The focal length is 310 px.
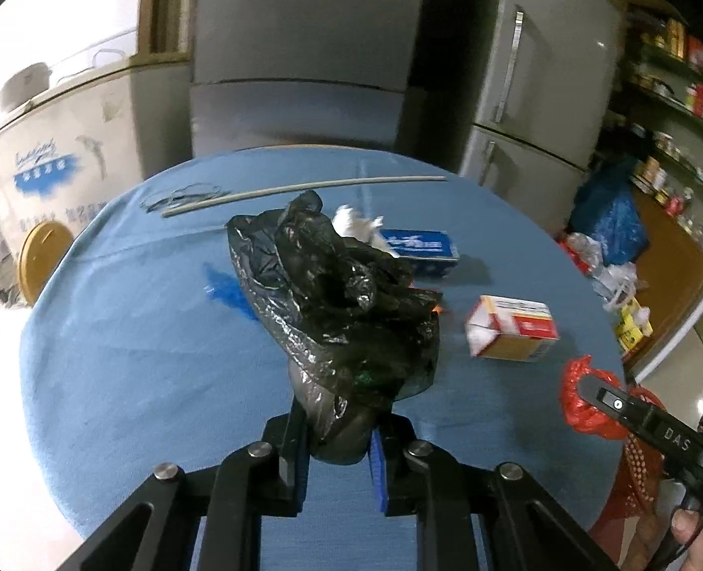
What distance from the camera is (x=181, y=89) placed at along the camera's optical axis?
84.3cm

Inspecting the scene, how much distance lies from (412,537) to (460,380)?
0.468 feet

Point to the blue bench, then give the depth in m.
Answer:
[136, 350], 0.222 m

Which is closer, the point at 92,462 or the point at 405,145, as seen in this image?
the point at 92,462

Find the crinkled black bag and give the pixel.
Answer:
(339, 310)

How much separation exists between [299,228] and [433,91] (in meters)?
1.423

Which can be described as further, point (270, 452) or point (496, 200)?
point (496, 200)

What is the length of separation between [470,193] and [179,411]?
2.122ft

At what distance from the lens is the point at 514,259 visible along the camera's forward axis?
1.408 ft

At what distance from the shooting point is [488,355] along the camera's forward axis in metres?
0.268

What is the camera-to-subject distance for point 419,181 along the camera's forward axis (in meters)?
0.603

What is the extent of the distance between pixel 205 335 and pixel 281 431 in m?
0.196

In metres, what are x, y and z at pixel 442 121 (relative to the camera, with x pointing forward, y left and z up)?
(1.058, -0.367, 0.660)

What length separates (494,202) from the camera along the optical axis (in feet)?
1.985

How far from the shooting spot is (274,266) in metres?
0.098

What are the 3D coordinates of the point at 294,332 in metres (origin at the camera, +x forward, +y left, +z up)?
(0.092, 0.018, -0.014)

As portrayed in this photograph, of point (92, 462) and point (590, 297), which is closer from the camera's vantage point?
point (92, 462)

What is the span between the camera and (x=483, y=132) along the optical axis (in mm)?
775

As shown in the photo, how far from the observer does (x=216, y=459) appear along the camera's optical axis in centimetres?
17.1
